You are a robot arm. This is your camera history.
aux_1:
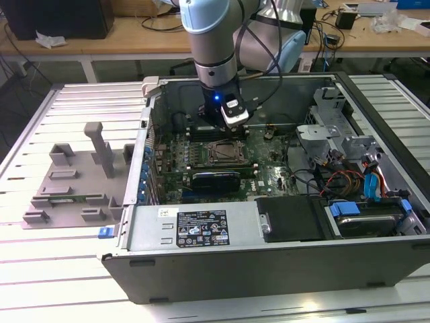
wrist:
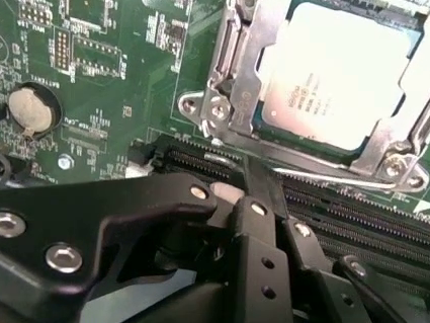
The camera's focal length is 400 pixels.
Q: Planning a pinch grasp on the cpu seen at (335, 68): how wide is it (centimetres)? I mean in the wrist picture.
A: 4.9 cm.
